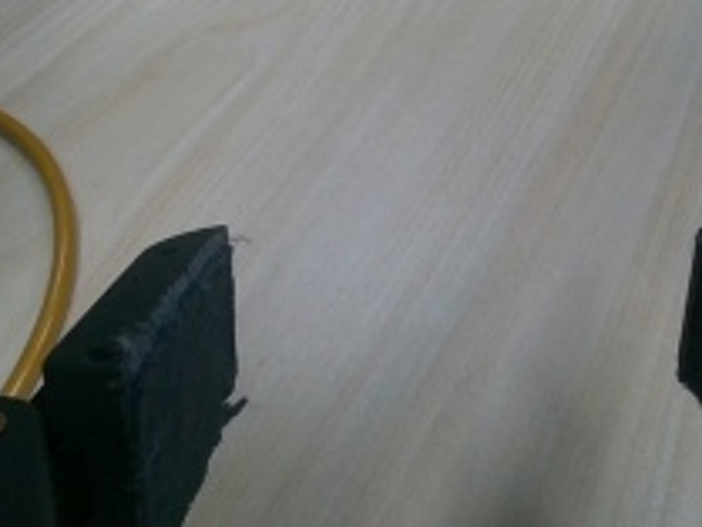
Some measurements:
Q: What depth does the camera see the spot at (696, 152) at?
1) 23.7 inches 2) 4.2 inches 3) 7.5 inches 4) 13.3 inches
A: 3) 7.5 inches
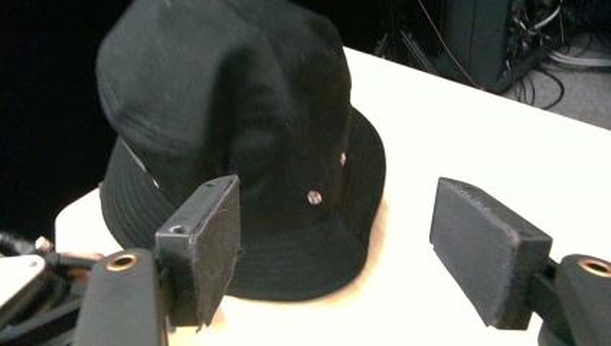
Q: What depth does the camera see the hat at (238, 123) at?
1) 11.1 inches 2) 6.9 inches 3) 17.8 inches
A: 2) 6.9 inches
